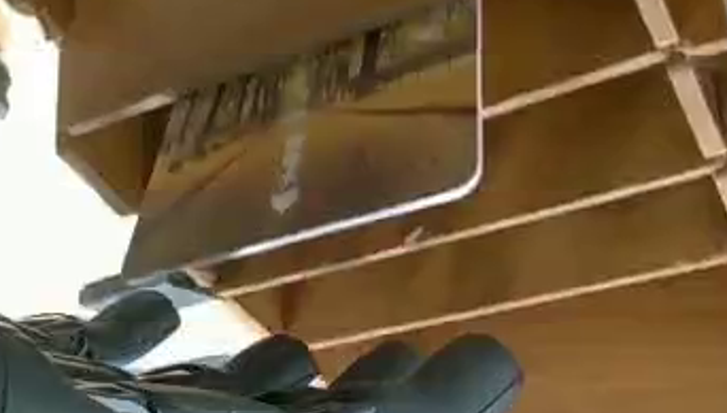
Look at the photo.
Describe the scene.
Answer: A flat, card-like object with a rounded corner and a brownish picture on it rests against a wooden structure with thin slats or shelf edges. Dark robotic fingers reach in along the bottom of the view. The background at the left is very bright.
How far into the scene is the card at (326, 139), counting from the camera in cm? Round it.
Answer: 13 cm.
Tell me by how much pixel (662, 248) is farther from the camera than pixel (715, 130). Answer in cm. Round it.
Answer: 3 cm.
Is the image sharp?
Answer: No, it's somewhat blurry.
